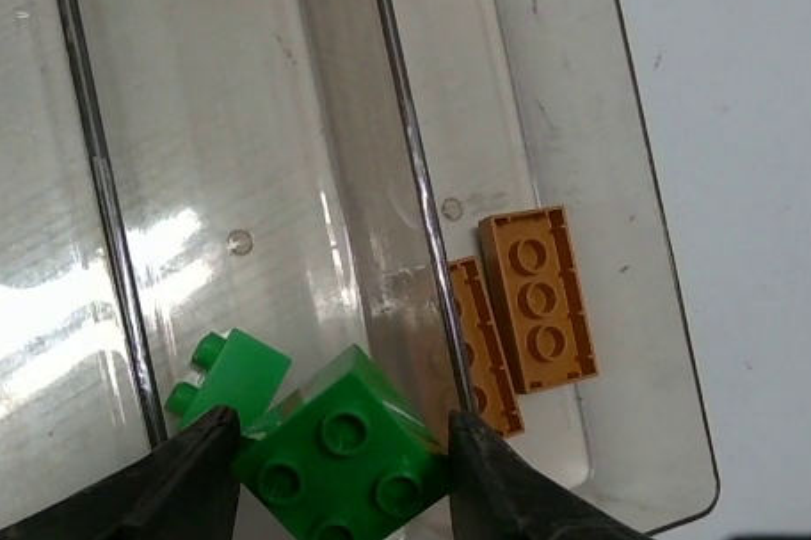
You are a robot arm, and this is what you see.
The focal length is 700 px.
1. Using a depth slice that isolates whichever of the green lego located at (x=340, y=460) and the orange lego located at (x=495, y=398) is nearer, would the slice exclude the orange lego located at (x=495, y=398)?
Yes
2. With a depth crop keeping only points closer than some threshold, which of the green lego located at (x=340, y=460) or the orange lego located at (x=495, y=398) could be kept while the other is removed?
The green lego
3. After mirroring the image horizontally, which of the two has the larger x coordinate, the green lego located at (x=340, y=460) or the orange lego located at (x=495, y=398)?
The green lego
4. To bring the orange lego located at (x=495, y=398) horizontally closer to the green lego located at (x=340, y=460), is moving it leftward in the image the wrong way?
No
